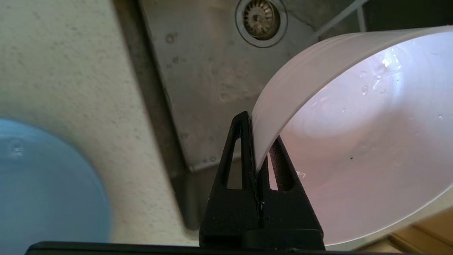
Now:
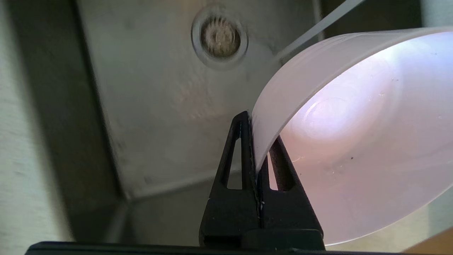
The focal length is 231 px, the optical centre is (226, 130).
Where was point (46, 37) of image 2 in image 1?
[133, 32]
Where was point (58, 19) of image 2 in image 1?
[133, 17]
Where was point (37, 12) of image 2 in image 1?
[126, 12]
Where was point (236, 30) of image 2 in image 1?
[276, 10]
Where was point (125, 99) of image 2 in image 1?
[182, 83]
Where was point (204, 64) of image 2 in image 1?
[248, 45]
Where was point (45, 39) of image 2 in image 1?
[133, 33]
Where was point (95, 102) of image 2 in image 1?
[159, 87]
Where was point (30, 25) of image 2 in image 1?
[126, 23]
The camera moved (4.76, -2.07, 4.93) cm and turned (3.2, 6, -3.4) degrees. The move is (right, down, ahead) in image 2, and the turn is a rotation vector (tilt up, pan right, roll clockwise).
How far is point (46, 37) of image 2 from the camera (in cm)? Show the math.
In image 1: (133, 32)
Lens distortion: small
Corrected for the turn = (133, 32) rotated by (-3.2, -6, 3.4) degrees = (112, 37)
Parallax in x = 112 - 46 = 66 px
Pixels from centre = 112 - 226 = -114 px
Depth = (focal length * move right - pixels from centre * move ahead) / parallax = (231 * 4.76 - (-114) * 4.93) / 66 = (1099.56 - (-562.02)) / 66 = 1661.58 / 66 = 25.2 cm
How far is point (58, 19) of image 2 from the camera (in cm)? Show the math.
In image 1: (133, 17)
Lens distortion: small
Corrected for the turn = (133, 17) rotated by (-3.2, -6, 3.4) degrees = (113, 22)
Parallax in x = 113 - 58 = 55 px
Pixels from centre = 113 - 226 = -113 px
Depth = (focal length * move right - pixels from centre * move ahead) / parallax = (231 * 4.76 - (-113) * 4.93) / 55 = (1099.56 - (-557.09)) / 55 = 1656.65 / 55 = 30.1 cm
